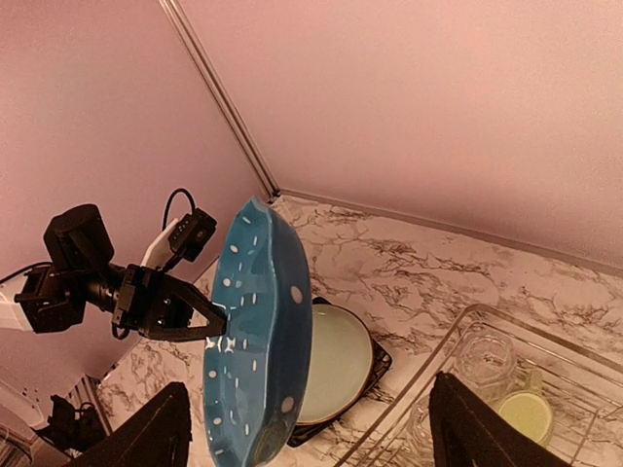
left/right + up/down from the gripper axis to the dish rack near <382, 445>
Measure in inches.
3.9 in right, 12.7 in down.
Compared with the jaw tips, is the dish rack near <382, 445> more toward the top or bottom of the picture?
Bottom.
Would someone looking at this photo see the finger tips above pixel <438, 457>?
Yes.
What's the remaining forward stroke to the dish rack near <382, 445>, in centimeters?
14.2 cm.
